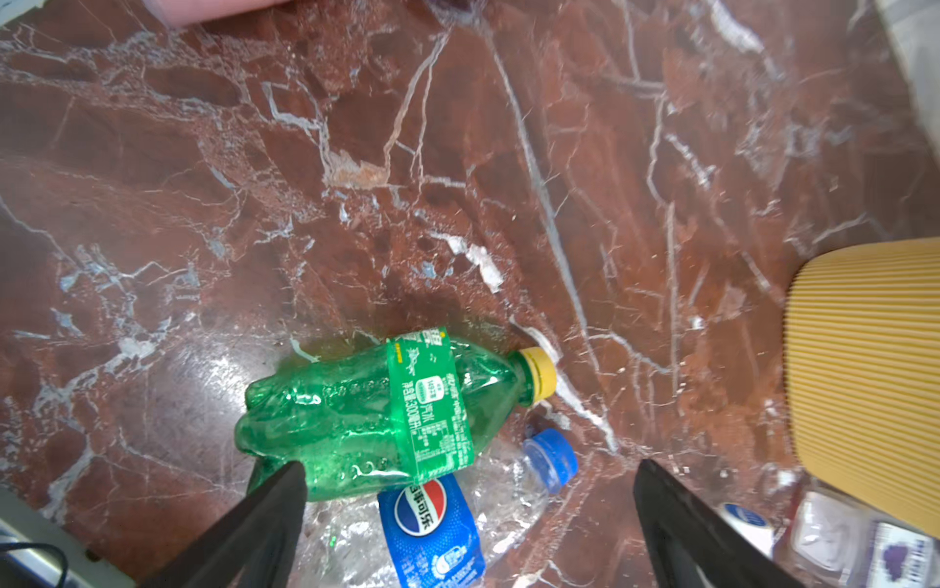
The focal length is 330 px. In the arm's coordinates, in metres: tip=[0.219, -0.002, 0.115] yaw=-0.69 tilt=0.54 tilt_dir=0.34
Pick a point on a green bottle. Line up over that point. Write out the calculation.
Green bottle: pixel (387, 417)
Where the gripper would land: (421, 401)
Error right in the picture ~ -0.016 m
Error up in the picture ~ -0.007 m
Picture right, in the arm's axes = (cos(yaw), sin(yaw)) = (cos(-0.69), sin(-0.69)) = (0.771, -0.637)
Picture up, in the arm's axes = (-sin(yaw), cos(yaw)) = (0.637, 0.771)
Move = error right * picture right + error up * picture up = -0.016 * (0.771, -0.637) + (-0.007) * (0.637, 0.771) = (-0.017, 0.005) m
Goal = tip + move = (0.219, -0.002) + (-0.017, 0.005) = (0.202, 0.003) m
Distance to move = sqrt((-0.017)**2 + 0.005**2) = 0.018 m
Lined up to begin with (within 0.02 m)? 0.018 < 0.02, so yes
